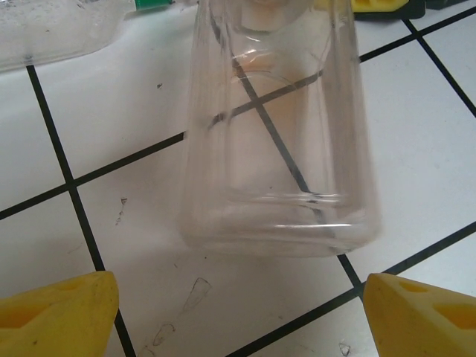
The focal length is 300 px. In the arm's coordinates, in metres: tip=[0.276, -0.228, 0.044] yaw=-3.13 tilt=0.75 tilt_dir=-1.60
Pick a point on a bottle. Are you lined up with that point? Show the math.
Bottle: pixel (42, 31)
Where the gripper would land if lowered vertically: (237, 282)
Error right in the picture ≈ -0.107 m
Error up in the picture ≈ 0.130 m
Picture right, in the arm's axes = (cos(yaw), sin(yaw)) = (cos(-3.13), sin(-3.13)) = (-1.000, -0.012)
Picture up, in the arm's axes = (-sin(yaw), cos(yaw)) = (0.012, -1.000)
Move = error right × picture right + error up × picture up = -0.107 × (-1.000, -0.012) + 0.130 × (0.012, -1.000) = (0.109, -0.129) m
New position = tip + move = (0.276, -0.228) + (0.109, -0.129) = (0.385, -0.357) m
Distance to move = √(0.109² + (-0.129)²) = 0.169 m
Lined up (within 0.02 m)? 0.169 ≥ 0.02, so no
